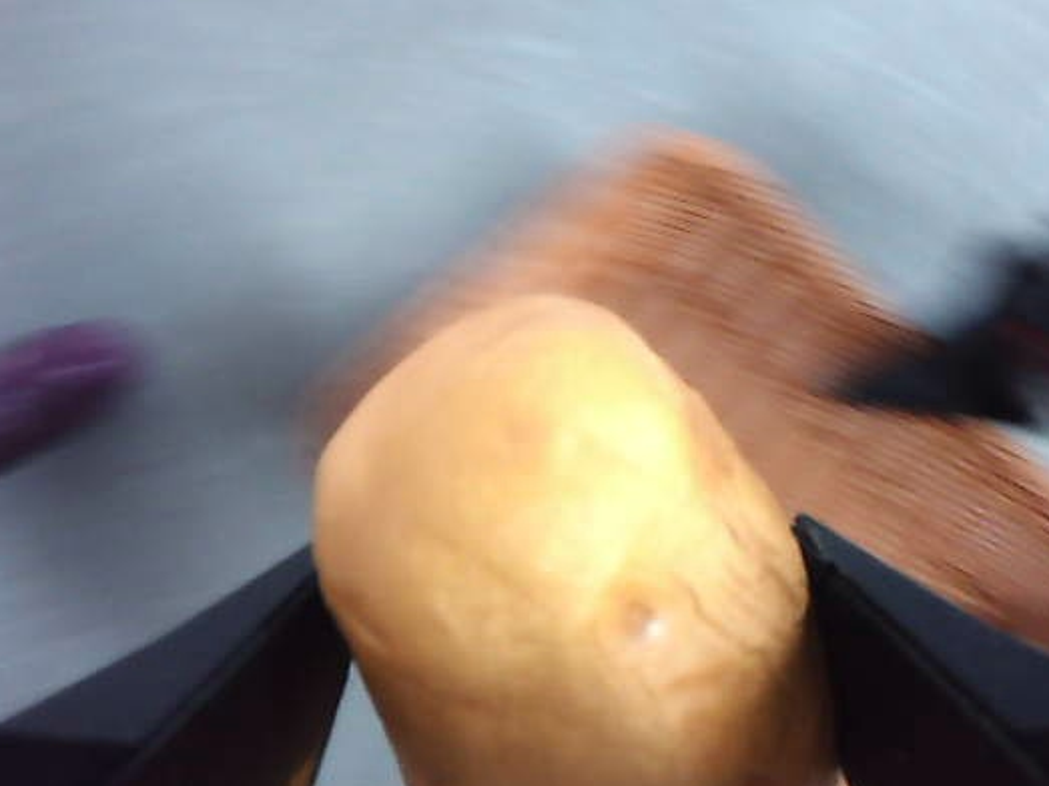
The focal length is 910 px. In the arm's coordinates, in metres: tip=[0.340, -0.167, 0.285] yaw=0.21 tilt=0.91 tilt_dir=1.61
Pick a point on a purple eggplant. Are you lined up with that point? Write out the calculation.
Purple eggplant: at (47, 383)
Going straight down, the gripper lands at: (576, 548)
Gap right in the picture ≈ -0.162 m
Gap up in the picture ≈ 0.132 m
Picture right, in the arm's axes = (cos(yaw), sin(yaw)) = (cos(0.21), sin(0.21)) = (0.978, 0.208)
Picture up, in the arm's axes = (-sin(yaw), cos(yaw)) = (-0.208, 0.978)
Move = gap right × picture right + gap up × picture up = -0.162 × (0.978, 0.208) + 0.132 × (-0.208, 0.978) = (-0.186, 0.095) m
New position = tip + move = (0.340, -0.167) + (-0.186, 0.095) = (0.154, -0.072) m
Distance to move = √((-0.186)² + 0.095²) = 0.209 m
Lined up (within 0.02 m)? 0.209 ≥ 0.02, so no
